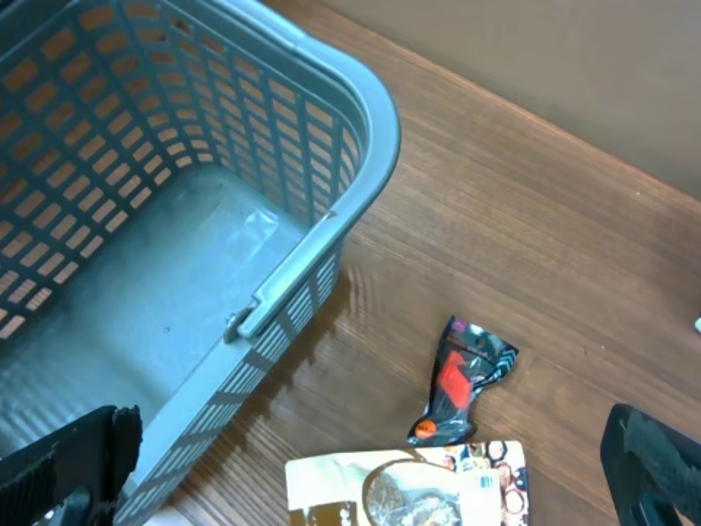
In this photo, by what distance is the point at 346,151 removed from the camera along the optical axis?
0.347m

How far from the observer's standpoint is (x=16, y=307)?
501 mm

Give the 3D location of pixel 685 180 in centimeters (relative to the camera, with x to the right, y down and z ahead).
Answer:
(42.4, -10.4, 57.9)

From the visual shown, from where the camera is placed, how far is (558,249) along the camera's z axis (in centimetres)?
55.5

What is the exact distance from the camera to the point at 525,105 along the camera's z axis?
24.88 inches

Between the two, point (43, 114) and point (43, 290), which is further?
point (43, 290)

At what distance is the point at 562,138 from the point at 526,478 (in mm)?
418

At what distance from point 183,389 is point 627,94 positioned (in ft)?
1.847

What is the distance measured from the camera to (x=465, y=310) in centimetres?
53.3

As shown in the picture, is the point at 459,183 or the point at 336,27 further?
the point at 336,27

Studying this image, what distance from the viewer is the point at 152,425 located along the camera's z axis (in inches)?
9.81

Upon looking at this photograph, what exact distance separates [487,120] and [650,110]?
18.9 centimetres

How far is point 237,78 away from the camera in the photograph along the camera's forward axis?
38.6cm

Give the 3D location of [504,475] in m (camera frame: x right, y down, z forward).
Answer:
(0.155, 0.214, 0.470)

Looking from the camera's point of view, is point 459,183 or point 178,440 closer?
point 178,440

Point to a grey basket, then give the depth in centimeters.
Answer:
(119, 219), 56.1 centimeters

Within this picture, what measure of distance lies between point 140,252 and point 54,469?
521 millimetres

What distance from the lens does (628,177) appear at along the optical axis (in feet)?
1.922
